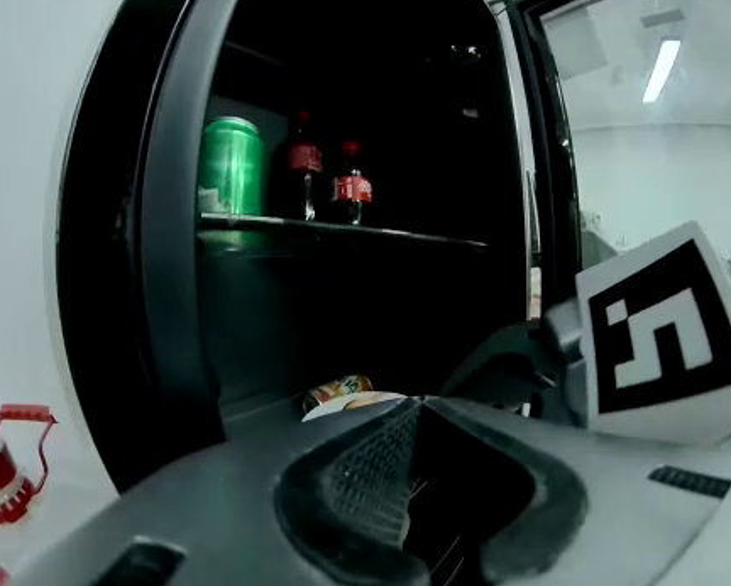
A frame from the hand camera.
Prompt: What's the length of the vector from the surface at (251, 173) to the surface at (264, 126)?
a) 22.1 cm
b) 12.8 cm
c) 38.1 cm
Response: a) 22.1 cm

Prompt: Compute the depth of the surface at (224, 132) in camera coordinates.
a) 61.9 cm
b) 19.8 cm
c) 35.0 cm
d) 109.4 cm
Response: b) 19.8 cm

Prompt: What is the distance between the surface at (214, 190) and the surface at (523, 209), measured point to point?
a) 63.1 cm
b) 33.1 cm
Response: b) 33.1 cm

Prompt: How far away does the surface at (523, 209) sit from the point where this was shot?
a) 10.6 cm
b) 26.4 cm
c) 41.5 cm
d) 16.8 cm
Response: b) 26.4 cm

